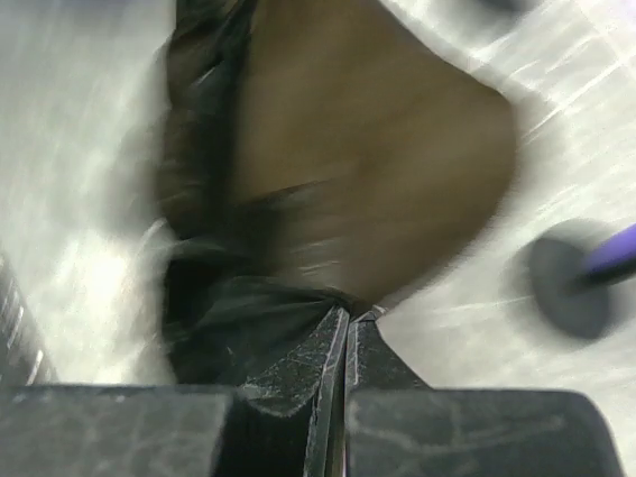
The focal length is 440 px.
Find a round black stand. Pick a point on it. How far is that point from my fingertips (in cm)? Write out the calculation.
Where the fingertips would meet: at (351, 310), depth ≈ 14.9 cm
Round black stand: at (579, 311), depth ≈ 42.6 cm
Ahead = object depth − fingertip depth = 42.6 − 14.9 = 27.7 cm
Right of the fingertips ≈ 21.1 cm
Down from the fingertips ≈ 3.5 cm
Distance = √(ahead² + right² + down²) = √(27.7² + 21.1² + 3.5²) = 35.0 cm
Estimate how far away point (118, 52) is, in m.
0.435
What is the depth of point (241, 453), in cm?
3.7
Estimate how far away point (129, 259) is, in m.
0.386
